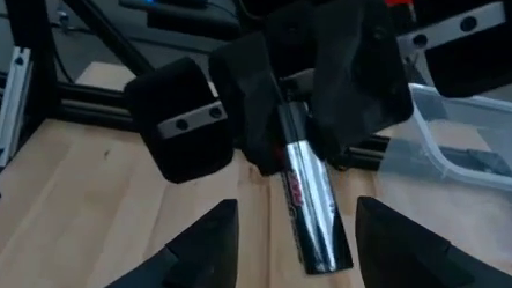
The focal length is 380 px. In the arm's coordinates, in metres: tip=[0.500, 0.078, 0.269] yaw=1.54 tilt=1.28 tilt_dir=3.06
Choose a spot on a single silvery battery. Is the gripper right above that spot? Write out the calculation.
Single silvery battery: at (305, 190)
Going straight down, the gripper lands at: (290, 213)
Error right in the image ≈ 0.002 m
Error up in the image ≈ -0.001 m
Image right, in the arm's axes = (cos(yaw), sin(yaw)) = (cos(1.54), sin(1.54)) = (0.031, 1.000)
Image up, in the arm's axes = (-sin(yaw), cos(yaw)) = (-1.000, 0.031)
Move = error right × image right + error up × image up = 0.002 × (0.031, 1.000) + (-0.001) × (-1.000, 0.031) = (0.001, 0.002) m
New position = tip + move = (0.500, 0.078) + (0.001, 0.002) = (0.501, 0.080) m
Length of the move = √(0.001² + 0.002²) = 0.002 m
Lined up (within 0.02 m)? 0.002 < 0.02, so yes
